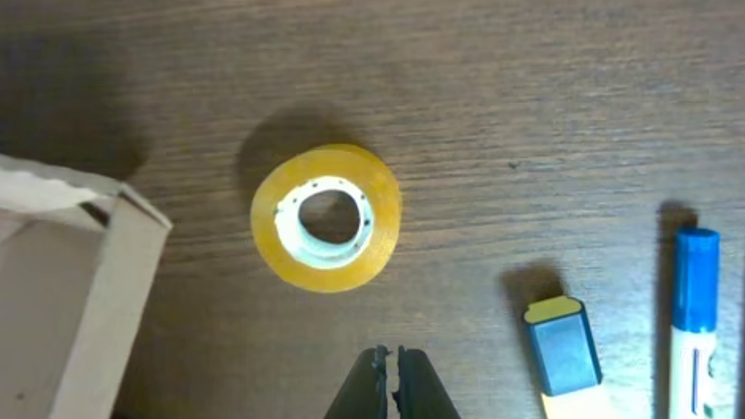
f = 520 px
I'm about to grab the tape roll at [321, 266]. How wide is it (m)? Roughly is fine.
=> 0.05m
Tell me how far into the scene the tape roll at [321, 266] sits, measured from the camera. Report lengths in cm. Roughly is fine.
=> 19cm
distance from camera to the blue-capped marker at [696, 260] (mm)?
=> 189mm
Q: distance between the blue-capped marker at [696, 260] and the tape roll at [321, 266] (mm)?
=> 139mm
